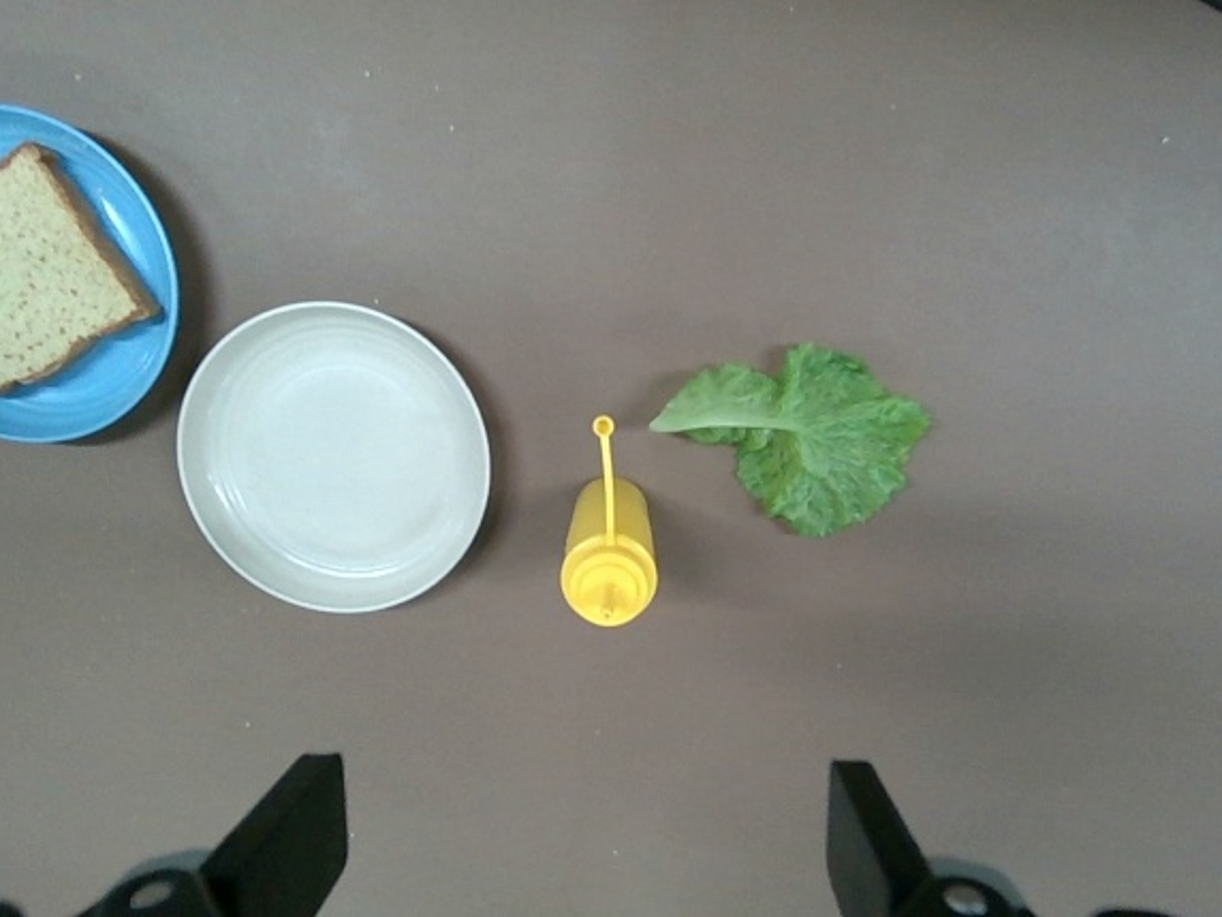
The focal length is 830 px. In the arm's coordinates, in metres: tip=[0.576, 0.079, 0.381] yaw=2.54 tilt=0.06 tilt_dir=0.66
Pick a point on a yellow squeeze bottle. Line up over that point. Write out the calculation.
Yellow squeeze bottle: at (612, 561)
Going straight down, the gripper lands at: (637, 466)
Offset right in the picture ≈ -0.010 m
Offset up in the picture ≈ -0.021 m
Picture right, in the arm's axes = (cos(yaw), sin(yaw)) = (cos(2.54), sin(2.54)) = (-0.824, 0.566)
Picture up, in the arm's axes = (-sin(yaw), cos(yaw)) = (-0.566, -0.824)
Move = offset right · picture right + offset up · picture up = -0.010 · (-0.824, 0.566) + (-0.021) · (-0.566, -0.824) = (0.020, 0.012) m
Target = tip + move = (0.576, 0.079) + (0.020, 0.012) = (0.596, 0.091) m
Length of the move = √(0.020² + 0.012²) = 0.023 m
Lined up to begin with (within 0.02 m)? 0.023 ≥ 0.02, so no
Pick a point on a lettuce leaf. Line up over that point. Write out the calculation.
Lettuce leaf: at (821, 437)
Going straight down, the gripper lands at: (637, 466)
Offset right in the picture ≈ 0.115 m
Offset up in the picture ≈ 0.021 m
Picture right, in the arm's axes = (cos(yaw), sin(yaw)) = (cos(2.54), sin(2.54)) = (-0.824, 0.566)
Picture up, in the arm's axes = (-sin(yaw), cos(yaw)) = (-0.566, -0.824)
Move = offset right · picture right + offset up · picture up = 0.115 · (-0.824, 0.566) + 0.021 · (-0.566, -0.824) = (-0.107, 0.048) m
Target = tip + move = (0.576, 0.079) + (-0.107, 0.048) = (0.469, 0.127) m
Length of the move = √((-0.107)² + 0.048²) = 0.117 m
Lined up to begin with (within 0.02 m)? 0.117 ≥ 0.02, so no
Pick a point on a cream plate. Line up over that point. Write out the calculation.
Cream plate: at (332, 437)
Going straight down, the gripper lands at: (637, 466)
Offset right in the picture ≈ -0.197 m
Offset up in the picture ≈ 0.024 m
Picture right, in the arm's axes = (cos(yaw), sin(yaw)) = (cos(2.54), sin(2.54)) = (-0.824, 0.566)
Picture up, in the arm's axes = (-sin(yaw), cos(yaw)) = (-0.566, -0.824)
Move = offset right · picture right + offset up · picture up = -0.197 · (-0.824, 0.566) + 0.024 · (-0.566, -0.824) = (0.149, -0.131) m
Target = tip + move = (0.576, 0.079) + (0.149, -0.131) = (0.725, -0.052) m
Length of the move = √(0.149² + (-0.131)²) = 0.198 m
Lined up to begin with (within 0.02 m)? 0.198 ≥ 0.02, so no
